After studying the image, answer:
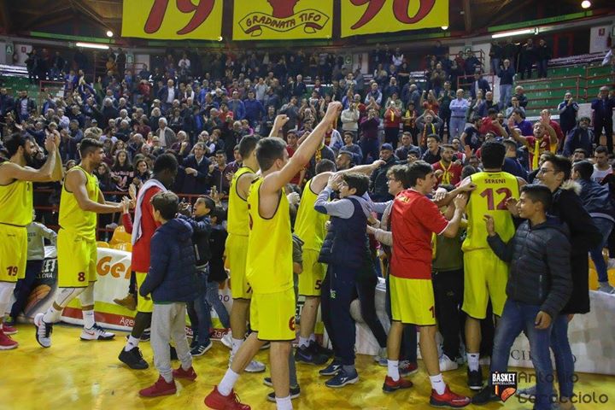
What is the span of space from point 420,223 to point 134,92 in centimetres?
1916

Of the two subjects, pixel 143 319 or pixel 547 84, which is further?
pixel 547 84

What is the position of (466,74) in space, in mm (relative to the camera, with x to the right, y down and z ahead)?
(5406, -4421, 19281)

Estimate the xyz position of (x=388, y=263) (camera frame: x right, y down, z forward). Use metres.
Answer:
(0.86, 0.62, 6.06)

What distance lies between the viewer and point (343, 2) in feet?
72.9

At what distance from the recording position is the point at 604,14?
21.1m

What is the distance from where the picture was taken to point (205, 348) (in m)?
6.48

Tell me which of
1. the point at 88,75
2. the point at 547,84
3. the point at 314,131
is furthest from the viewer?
the point at 88,75

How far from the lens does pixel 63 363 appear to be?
600cm

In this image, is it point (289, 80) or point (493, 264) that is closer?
point (493, 264)

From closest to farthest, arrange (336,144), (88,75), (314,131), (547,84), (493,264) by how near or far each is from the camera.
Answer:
(314,131), (493,264), (336,144), (547,84), (88,75)

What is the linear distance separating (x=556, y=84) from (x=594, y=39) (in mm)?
4245

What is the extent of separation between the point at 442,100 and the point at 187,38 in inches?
479

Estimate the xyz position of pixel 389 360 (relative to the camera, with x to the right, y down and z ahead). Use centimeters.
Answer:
(76, 146, 531)

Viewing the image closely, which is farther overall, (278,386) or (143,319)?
(143,319)

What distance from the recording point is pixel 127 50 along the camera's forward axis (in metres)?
27.6

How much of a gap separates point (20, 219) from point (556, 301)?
18.4 feet

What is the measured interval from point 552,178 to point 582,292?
1005 millimetres

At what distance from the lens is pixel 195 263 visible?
217 inches

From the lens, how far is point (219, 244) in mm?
6695

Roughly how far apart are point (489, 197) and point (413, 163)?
76 centimetres

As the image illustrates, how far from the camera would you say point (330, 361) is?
6.25 metres

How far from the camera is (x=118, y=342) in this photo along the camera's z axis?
6.77 m
